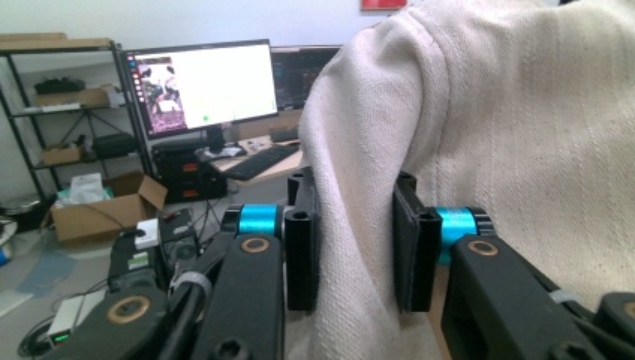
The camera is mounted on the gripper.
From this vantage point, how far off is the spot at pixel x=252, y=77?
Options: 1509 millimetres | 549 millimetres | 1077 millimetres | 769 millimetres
1509 millimetres
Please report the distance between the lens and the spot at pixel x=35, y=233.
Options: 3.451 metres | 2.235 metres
2.235 metres
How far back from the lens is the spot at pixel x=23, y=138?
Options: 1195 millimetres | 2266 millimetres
2266 millimetres
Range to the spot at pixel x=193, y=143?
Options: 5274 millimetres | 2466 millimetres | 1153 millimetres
2466 millimetres
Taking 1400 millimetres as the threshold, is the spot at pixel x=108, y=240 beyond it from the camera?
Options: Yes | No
Yes
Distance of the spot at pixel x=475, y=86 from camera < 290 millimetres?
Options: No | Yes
Yes
